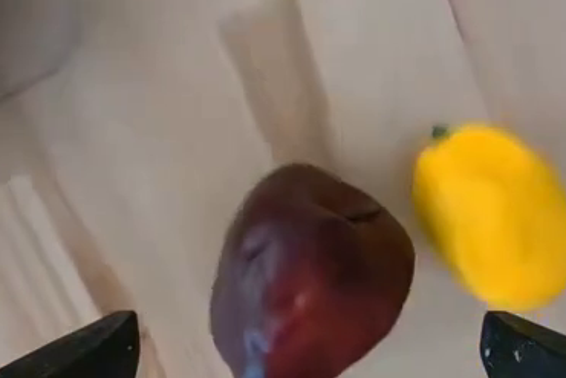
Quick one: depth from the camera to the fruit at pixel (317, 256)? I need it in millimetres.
143 millimetres.
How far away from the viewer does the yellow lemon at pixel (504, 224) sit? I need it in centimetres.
15.4 centimetres.
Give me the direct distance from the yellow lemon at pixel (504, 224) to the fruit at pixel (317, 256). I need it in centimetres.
6.1 centimetres.
